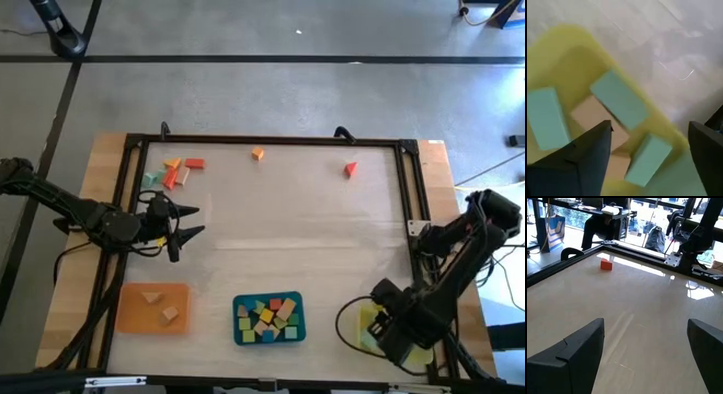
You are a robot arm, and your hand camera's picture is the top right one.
Input: In the gripper frame, how far must I translate up or down so I'm aligned with the yellow tray at [527, 65]?
Output: up by 2.6 cm
Input: Could you tell me how far to the left or right the yellow tray at [527, 65] is from the fingers?
Output: left by 11.4 cm
Input: If the gripper moves 4 cm in the direction it points, is it still short of the yellow tray at [527, 65], or not? (Y/N)
Output: Y
